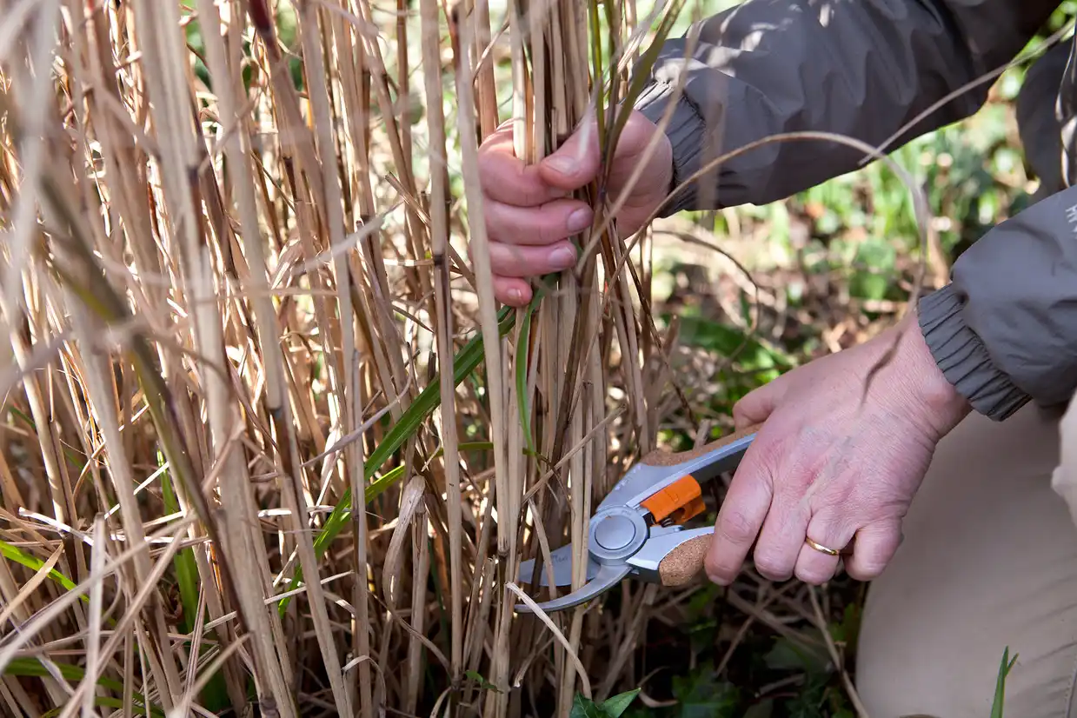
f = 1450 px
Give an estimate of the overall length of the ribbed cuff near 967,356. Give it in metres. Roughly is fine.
Approximately 0.10m.
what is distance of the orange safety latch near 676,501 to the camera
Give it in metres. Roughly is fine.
Approximately 1.00m.
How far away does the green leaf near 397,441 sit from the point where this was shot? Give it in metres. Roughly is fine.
Approximately 0.89m.
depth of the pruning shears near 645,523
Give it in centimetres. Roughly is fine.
Approximately 99cm.
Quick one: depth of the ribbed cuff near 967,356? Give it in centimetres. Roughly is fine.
Approximately 97cm.
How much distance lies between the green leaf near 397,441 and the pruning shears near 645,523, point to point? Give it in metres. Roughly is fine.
Approximately 0.20m.
